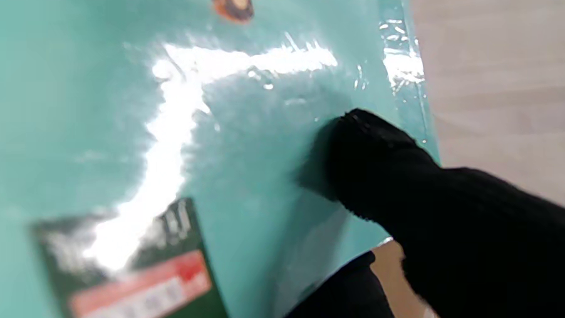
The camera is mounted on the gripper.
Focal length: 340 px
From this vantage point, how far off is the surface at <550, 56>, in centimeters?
around 44.8 centimeters
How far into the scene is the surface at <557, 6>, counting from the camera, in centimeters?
around 43.9 centimeters
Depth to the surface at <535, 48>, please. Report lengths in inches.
around 17.8 inches
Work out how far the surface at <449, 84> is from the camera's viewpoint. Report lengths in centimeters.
around 47.7 centimeters
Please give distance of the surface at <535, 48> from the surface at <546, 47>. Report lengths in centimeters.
around 1.5 centimeters
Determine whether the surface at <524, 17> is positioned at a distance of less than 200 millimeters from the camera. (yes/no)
no
